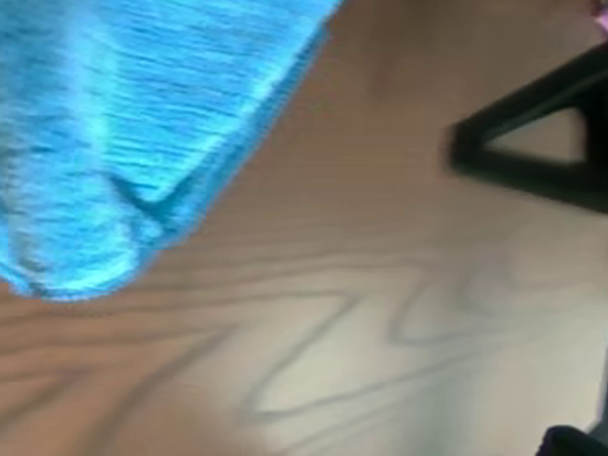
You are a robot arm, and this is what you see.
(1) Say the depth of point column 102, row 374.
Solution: Estimated at 9.9 inches.
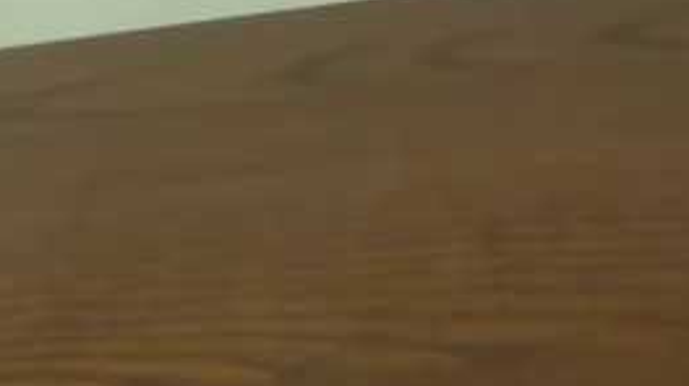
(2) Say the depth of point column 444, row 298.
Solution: Estimated at 13.9 inches.
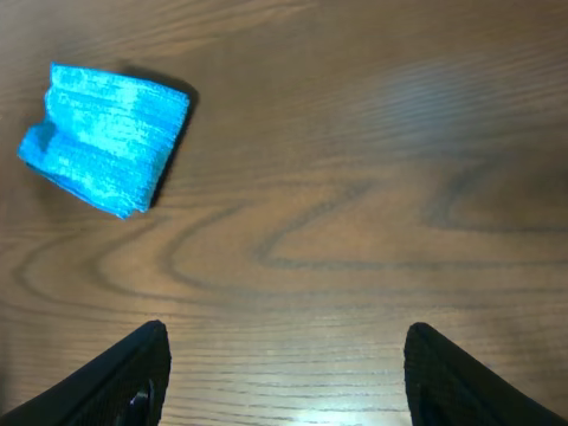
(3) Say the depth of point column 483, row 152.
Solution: Estimated at 10.5 inches.
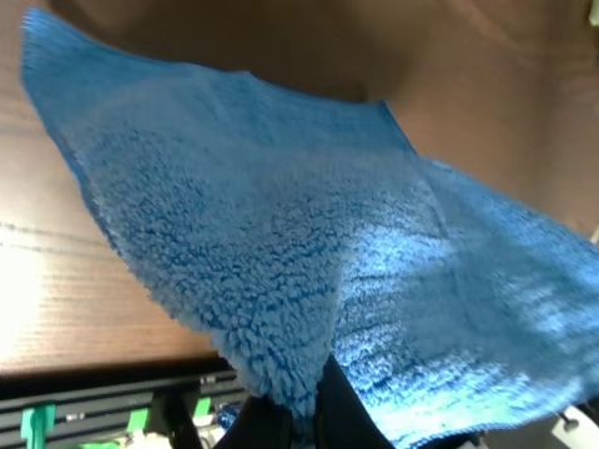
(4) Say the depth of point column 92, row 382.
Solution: Estimated at 13.4 inches.
